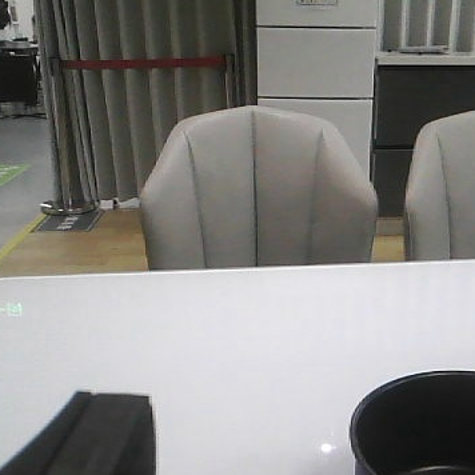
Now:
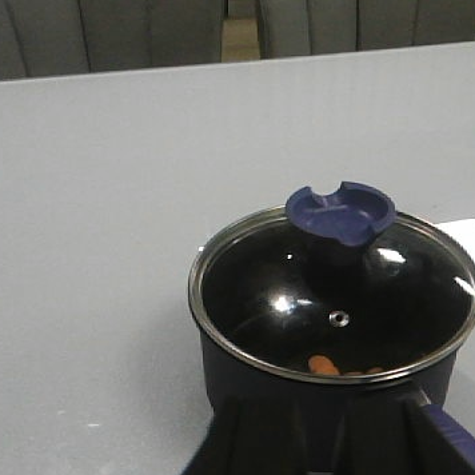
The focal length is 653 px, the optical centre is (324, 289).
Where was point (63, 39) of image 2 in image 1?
[239, 243]
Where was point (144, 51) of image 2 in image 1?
[304, 255]
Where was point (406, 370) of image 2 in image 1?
out of view
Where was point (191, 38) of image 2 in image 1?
[345, 245]
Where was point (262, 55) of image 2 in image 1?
[406, 261]
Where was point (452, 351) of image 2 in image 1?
out of view
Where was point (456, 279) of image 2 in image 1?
out of view
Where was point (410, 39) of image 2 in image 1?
out of view
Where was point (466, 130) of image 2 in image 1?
out of view
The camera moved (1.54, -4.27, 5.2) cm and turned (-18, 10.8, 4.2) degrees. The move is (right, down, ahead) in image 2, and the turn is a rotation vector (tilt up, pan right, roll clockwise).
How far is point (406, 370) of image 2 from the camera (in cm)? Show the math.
In image 1: out of view, so can't triangulate
Depth: about 33.0 cm
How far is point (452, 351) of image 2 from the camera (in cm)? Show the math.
In image 1: out of view, so can't triangulate
Depth: about 34.9 cm
